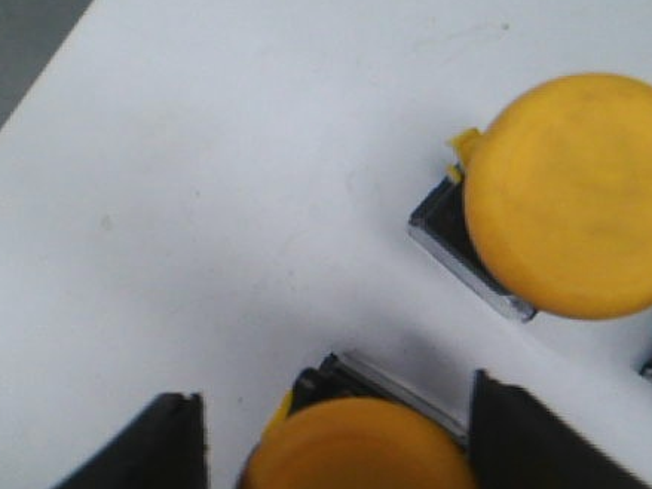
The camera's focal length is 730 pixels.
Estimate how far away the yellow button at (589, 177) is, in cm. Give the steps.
Real span ≈ 3.7 cm
Opposite edges: (581, 74), (601, 317)
Span in pixels = √((601 - 581)² + (317 - 74)²) = 244 px
Distance = focal length · real span / span in pixels = 730 · 3.7 / 244 = 11.1 cm
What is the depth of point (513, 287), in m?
0.11
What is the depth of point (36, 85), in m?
0.19
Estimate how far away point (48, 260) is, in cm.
18.4
